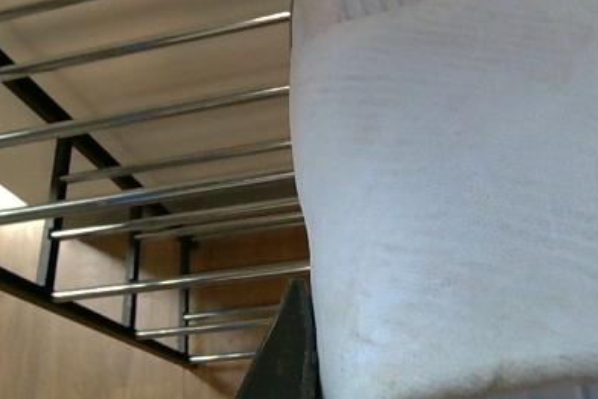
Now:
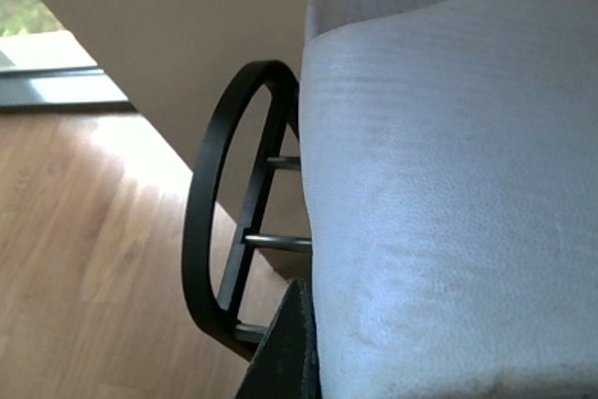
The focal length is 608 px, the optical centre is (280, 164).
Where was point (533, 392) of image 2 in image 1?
on the gripper
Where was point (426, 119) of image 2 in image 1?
moved
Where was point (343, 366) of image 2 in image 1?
on the gripper
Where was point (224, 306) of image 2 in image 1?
out of view
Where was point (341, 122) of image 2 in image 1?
moved
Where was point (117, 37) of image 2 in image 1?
out of view
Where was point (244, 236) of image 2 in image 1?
out of view
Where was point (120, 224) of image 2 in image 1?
out of view
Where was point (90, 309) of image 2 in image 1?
out of view
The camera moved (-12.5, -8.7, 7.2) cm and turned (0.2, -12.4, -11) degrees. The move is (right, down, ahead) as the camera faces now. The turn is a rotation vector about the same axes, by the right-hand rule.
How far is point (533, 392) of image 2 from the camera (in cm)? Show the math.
Match in image 1: it moves with the camera, so can't triangulate
Estimated depth ~ 6.2 cm
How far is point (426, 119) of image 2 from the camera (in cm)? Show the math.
Match in image 1: it moved, so can't triangulate
Estimated depth ~ 8.1 cm
